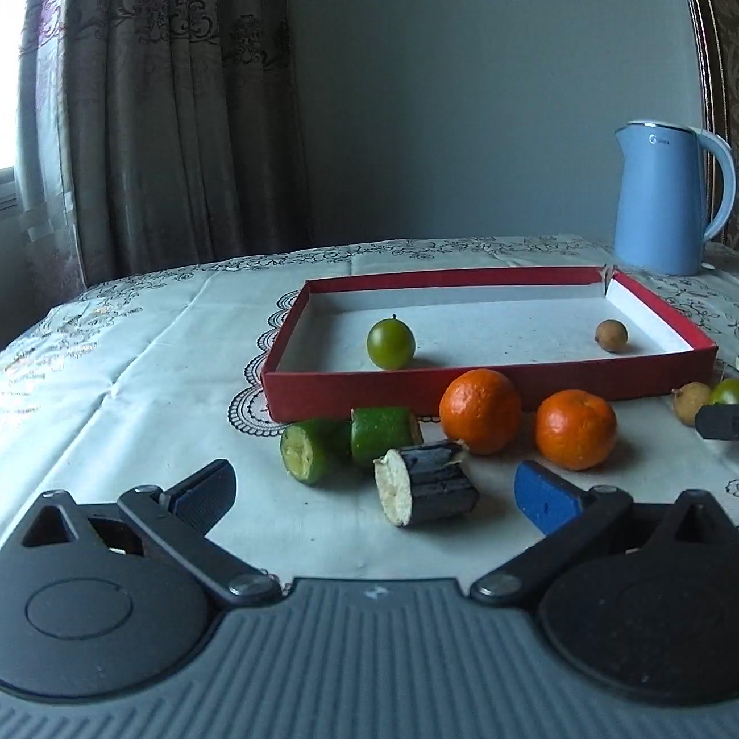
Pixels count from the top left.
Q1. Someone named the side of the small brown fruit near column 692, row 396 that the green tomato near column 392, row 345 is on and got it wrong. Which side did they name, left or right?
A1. Right.

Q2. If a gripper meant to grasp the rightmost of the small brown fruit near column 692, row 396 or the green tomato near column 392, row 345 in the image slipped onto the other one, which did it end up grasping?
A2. The green tomato.

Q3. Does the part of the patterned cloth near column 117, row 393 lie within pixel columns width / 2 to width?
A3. No.

